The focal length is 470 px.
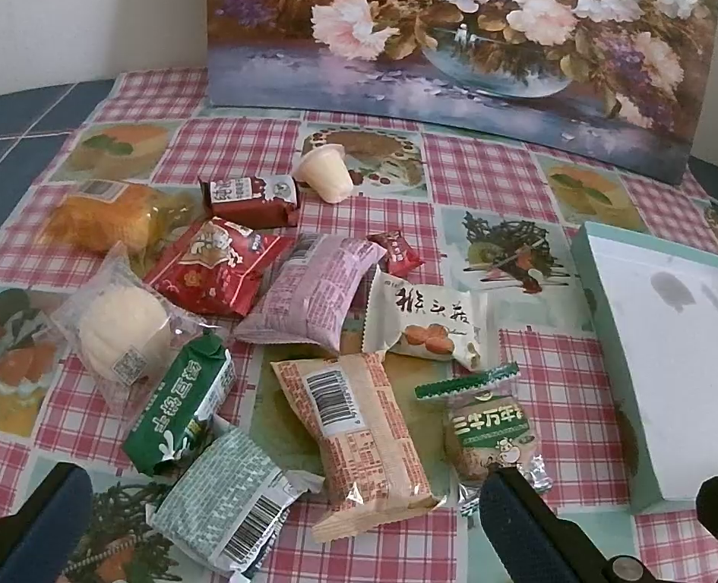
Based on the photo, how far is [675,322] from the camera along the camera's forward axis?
34.3cm

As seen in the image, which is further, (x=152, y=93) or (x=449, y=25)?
(x=152, y=93)

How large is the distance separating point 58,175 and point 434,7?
42.0 centimetres

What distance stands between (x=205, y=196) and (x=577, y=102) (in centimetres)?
41.8

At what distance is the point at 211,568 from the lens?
0.593 ft

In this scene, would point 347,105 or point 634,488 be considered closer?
point 634,488

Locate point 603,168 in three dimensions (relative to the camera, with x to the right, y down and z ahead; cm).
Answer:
(29.8, -14.9, 49.4)

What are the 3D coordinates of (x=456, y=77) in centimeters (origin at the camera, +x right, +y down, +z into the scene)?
(11.2, -23.1, 46.2)

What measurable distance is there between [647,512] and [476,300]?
18.7cm

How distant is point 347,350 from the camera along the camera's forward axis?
11.42 inches

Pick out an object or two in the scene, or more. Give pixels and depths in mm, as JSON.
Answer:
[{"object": "grey-green crinkled snack packet", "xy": [227, 499], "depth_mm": 194}]

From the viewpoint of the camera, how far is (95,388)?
0.820ft

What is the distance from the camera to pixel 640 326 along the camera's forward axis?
0.333m

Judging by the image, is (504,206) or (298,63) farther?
(298,63)

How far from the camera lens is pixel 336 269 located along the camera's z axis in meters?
0.283

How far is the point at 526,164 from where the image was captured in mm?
466

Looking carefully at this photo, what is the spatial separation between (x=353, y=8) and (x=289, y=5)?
0.216 ft

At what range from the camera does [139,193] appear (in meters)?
0.309
